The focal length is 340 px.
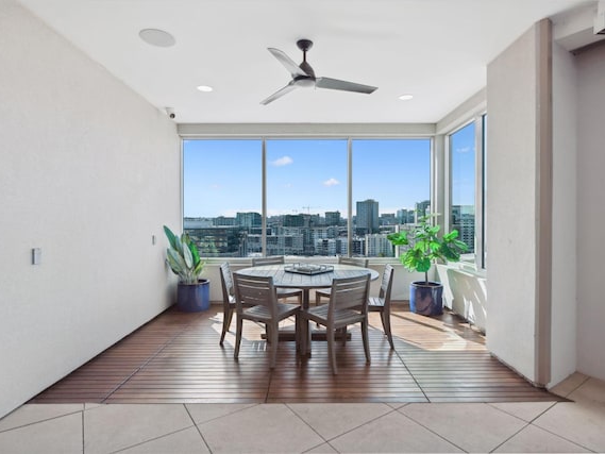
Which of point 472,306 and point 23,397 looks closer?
point 23,397

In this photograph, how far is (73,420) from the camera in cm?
221

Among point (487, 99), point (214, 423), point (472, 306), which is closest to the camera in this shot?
point (214, 423)

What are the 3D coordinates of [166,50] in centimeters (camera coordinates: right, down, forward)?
(-118, -153, 294)

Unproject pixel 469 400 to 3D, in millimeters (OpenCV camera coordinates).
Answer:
(1196, 1239, 2374)

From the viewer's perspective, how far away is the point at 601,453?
71.2 inches

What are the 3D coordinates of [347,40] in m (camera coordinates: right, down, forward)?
(0.37, -1.54, 2.77)

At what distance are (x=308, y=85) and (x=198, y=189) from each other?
3291 mm

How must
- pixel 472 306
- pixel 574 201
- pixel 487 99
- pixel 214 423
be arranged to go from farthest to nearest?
pixel 472 306, pixel 487 99, pixel 574 201, pixel 214 423

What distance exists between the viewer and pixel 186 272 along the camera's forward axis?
480 cm

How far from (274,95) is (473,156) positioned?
8.91 ft

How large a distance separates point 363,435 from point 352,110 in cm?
383

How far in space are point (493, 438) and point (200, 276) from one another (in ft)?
14.0

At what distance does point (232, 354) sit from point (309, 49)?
2.87m

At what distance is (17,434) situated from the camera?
2.06m

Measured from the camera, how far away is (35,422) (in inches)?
85.9

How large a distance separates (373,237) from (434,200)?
112 cm

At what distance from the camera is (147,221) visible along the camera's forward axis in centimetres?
425

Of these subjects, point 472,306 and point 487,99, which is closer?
point 487,99

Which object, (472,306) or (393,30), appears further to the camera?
(472,306)

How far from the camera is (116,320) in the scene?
11.6 feet

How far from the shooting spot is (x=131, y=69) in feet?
10.9

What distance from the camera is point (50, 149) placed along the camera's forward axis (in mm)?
2643
